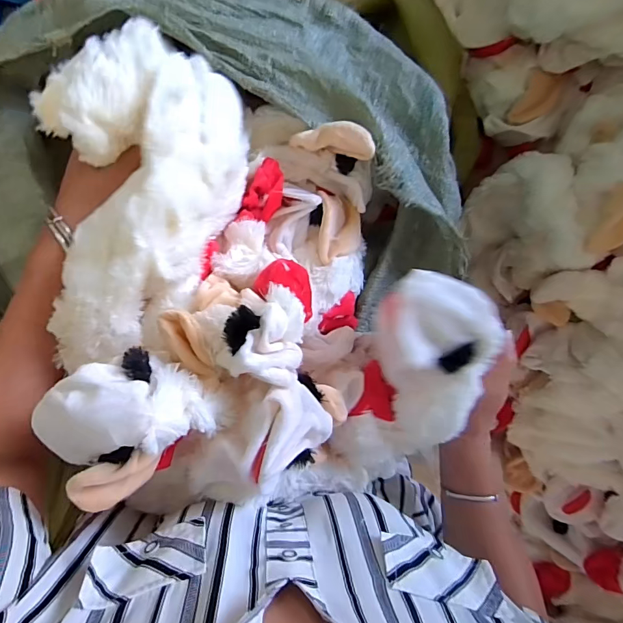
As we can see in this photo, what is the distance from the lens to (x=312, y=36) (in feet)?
1.599

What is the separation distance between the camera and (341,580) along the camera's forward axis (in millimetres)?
273

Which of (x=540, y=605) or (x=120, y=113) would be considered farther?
(x=540, y=605)

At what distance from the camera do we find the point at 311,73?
0.438m

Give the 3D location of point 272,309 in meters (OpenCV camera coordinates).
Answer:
(-0.030, 0.000, 0.309)

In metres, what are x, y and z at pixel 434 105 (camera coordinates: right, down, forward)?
(0.136, -0.233, 0.499)

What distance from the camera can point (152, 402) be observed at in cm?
27.8

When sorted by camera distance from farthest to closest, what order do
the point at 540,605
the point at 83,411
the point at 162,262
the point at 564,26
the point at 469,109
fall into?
the point at 469,109, the point at 564,26, the point at 540,605, the point at 162,262, the point at 83,411

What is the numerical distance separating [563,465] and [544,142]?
1.883 feet

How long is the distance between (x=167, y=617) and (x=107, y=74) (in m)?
0.379

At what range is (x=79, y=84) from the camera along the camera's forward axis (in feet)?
1.028

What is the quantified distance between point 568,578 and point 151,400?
36.64 inches

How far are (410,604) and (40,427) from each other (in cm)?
28.7

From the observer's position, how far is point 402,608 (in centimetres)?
25.9

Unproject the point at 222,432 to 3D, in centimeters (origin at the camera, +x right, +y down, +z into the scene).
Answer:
(-7.2, 9.8, 32.4)

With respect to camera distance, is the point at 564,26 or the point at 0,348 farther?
the point at 564,26

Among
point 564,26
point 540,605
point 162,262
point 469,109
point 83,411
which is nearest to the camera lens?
point 83,411

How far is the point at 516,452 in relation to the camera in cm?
85.1

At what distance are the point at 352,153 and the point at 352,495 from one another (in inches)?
13.08

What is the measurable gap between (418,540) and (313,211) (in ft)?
1.065

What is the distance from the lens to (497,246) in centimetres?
76.9

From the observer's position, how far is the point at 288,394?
0.308 metres

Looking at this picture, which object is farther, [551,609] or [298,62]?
[551,609]
